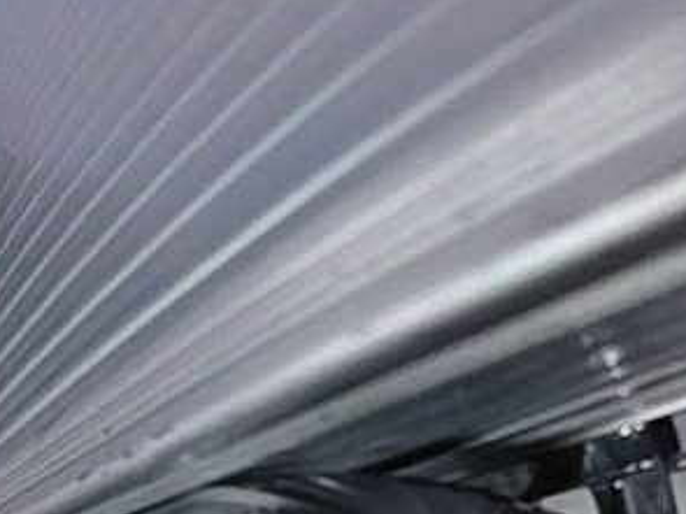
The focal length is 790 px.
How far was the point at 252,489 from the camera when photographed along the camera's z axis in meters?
0.061

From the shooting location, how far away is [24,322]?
0.088 metres

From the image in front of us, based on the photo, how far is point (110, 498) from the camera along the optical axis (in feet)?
0.218

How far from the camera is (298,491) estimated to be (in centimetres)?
6.0

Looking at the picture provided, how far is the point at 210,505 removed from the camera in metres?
0.061

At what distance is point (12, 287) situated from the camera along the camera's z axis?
9.4 centimetres

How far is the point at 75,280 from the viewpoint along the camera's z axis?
77mm

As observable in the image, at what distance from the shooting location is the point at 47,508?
0.075 metres

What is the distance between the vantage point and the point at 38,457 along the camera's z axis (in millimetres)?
78
